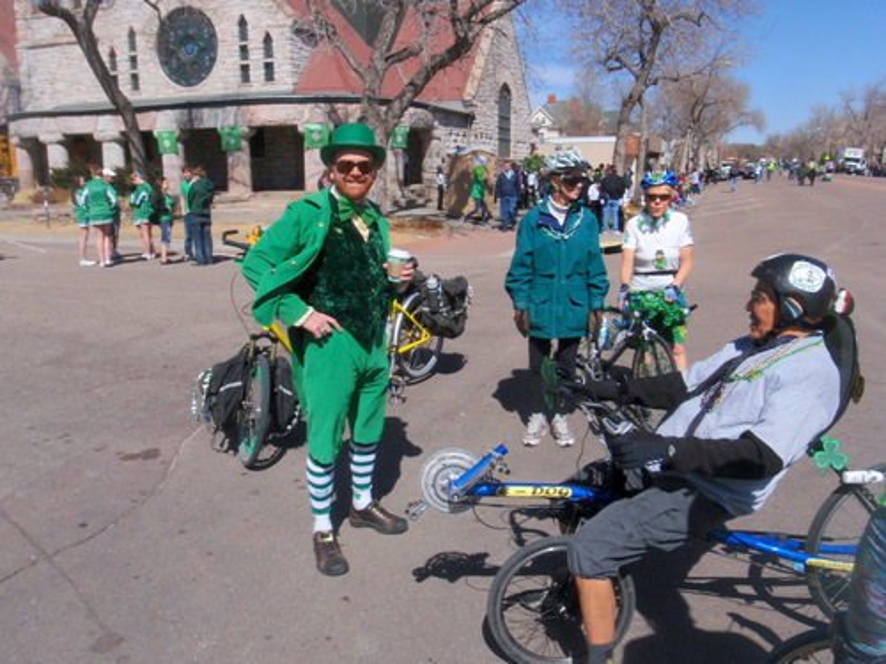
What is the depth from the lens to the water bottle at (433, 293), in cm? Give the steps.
Edges: (432, 274), (434, 312)
True size across the view ≈ 32.7 cm
Size in pixels = √((434 - 432)² + (312 - 274)²) = 38 px
Focal length ≈ 680 px
Distance = focal length × true size / size in pixels = 680 × 32.7 / 38 = 585.2 cm
